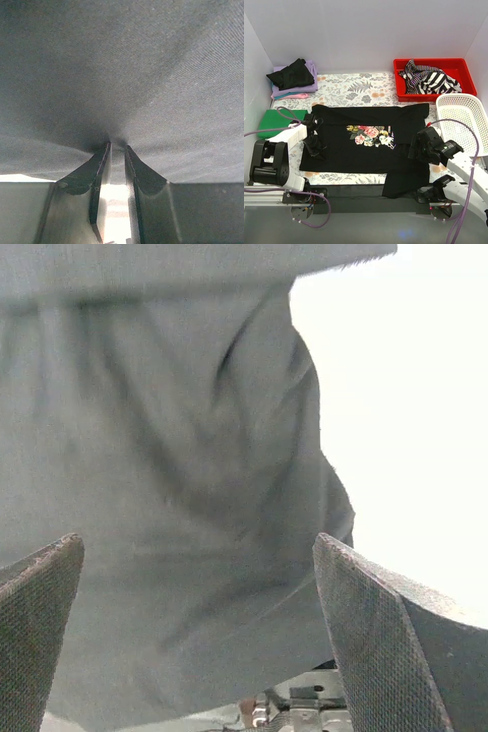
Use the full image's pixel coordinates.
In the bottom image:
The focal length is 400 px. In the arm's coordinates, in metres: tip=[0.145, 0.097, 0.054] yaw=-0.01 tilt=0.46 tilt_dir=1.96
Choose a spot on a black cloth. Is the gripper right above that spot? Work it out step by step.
Black cloth: pixel (181, 529)
Where the gripper would land: (214, 496)
Error right in the picture ≈ -0.017 m
Error up in the picture ≈ -0.022 m
Picture right, in the arm's axes = (cos(yaw), sin(yaw)) = (cos(-0.01), sin(-0.01)) = (1.000, -0.010)
Picture up, in the arm's axes = (-sin(yaw), cos(yaw)) = (0.010, 1.000)
Move = error right × picture right + error up × picture up = -0.017 × (1.000, -0.010) + (-0.022) × (0.010, 1.000) = (-0.017, -0.022) m
Target = tip + move = (0.145, 0.097) + (-0.017, -0.022) = (0.128, 0.075) m
Length of the move = √((-0.017)² + (-0.022)²) = 0.028 m
Lined up (within 0.02 m)? 0.028 ≥ 0.02, so no
